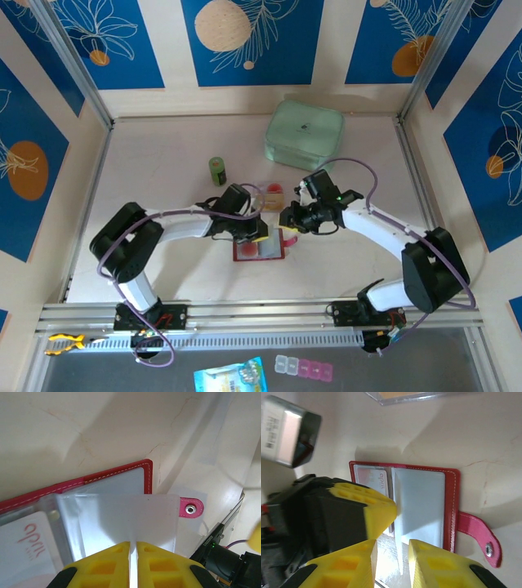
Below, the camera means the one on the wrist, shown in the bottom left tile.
> Sideways move to line up with the pale credit card seen at (28,543), please. Use centimetres. Just the number. Count right as positive.
-5.0
> Which way, up or down in its own camera frame, should the end effector shift to point directly at the pale credit card seen at (28,543)?
up
> Where along the depth axis is the pale credit card seen at (28,543), counting from the camera (centimetres)? Just the number.
7.5
